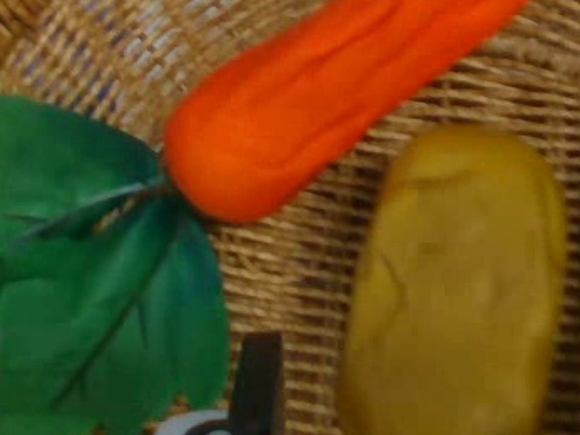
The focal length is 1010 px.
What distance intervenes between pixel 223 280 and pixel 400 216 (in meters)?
0.076

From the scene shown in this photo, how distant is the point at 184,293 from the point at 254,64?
7.0cm

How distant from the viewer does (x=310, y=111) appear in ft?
0.835

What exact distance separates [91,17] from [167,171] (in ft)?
0.153

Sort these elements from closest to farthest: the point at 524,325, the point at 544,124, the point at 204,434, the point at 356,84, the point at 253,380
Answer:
the point at 204,434
the point at 253,380
the point at 524,325
the point at 356,84
the point at 544,124

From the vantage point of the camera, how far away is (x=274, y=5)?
12.08 inches

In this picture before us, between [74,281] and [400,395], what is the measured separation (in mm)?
108

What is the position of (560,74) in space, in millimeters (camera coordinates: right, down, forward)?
(79, -42, 292)

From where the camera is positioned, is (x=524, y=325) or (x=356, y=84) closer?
(x=524, y=325)

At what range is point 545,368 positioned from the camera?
8.65 inches

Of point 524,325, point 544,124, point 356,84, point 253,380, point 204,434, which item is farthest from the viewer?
point 544,124

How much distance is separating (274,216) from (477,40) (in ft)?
0.273

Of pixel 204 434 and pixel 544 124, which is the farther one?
pixel 544 124

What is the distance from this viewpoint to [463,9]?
0.785ft

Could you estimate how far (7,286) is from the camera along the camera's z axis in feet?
0.909

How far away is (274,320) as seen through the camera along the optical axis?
0.287 meters

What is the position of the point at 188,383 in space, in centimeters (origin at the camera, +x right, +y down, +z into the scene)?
(-2.8, 4.7, 28.3)

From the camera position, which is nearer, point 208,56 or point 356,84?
point 356,84

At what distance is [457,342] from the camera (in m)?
0.220

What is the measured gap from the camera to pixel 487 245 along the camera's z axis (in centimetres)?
22.6

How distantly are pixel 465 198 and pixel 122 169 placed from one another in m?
0.099

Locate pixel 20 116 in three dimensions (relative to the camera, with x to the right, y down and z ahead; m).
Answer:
(-0.069, -0.026, 0.265)

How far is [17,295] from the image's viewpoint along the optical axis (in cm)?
27.9
